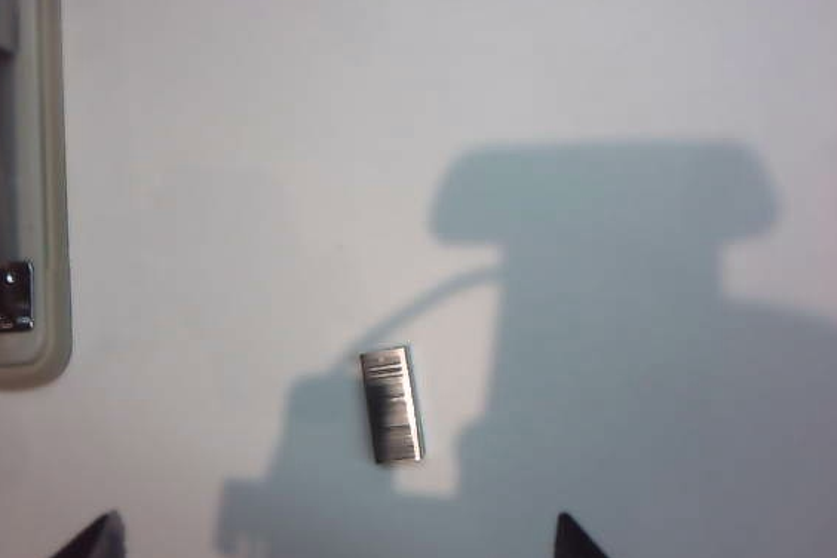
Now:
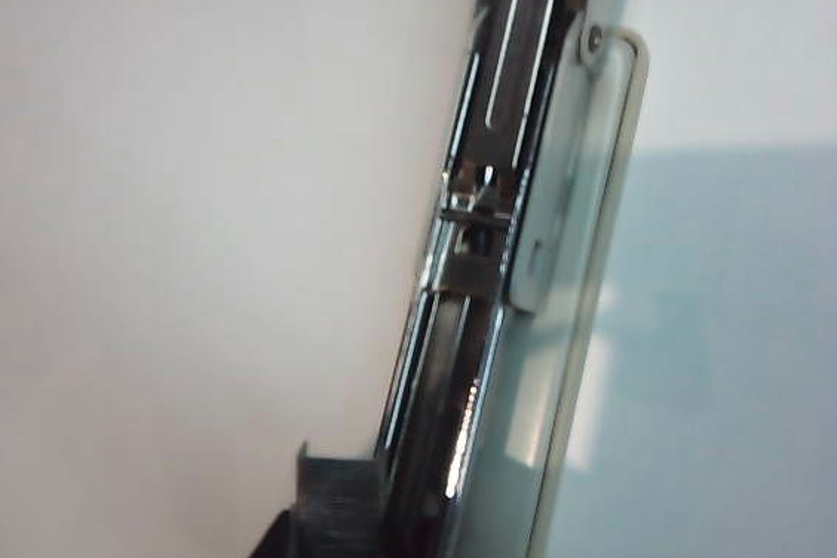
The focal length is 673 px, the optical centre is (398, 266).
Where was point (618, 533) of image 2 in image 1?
[104, 158]
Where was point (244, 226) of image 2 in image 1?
out of view
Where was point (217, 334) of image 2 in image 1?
out of view
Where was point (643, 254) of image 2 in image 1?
out of view
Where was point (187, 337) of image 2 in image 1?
out of view
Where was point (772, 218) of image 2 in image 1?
out of view
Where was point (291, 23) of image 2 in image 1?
out of view
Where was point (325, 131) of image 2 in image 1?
out of view
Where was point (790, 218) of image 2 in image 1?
out of view
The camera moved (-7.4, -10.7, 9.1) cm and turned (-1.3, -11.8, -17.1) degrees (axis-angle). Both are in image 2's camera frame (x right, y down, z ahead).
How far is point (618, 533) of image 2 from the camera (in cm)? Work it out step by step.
Match in image 1: (104, 158)
Lens distortion: small
Corrected for the turn = (104, 158) rotated by (1.3, 11.8, 17.1) degrees = (298, 92)
Disparity in y = 92 - 533 = -441 px
Pixels from centre = 92 - 266 = -174 px
Depth = (focal length × move down - pixels from centre × move ahead) / disparity = (673 × (-10.7) - (-174) × 9.1) / (-441) = (-7201.1 - (-1583.4)) / (-441) = -5617.7 / (-441) = 12.7 cm
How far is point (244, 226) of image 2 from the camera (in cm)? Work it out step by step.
Match in image 1: out of view, so can't triangulate
Estimated depth ≈ 17.1 cm
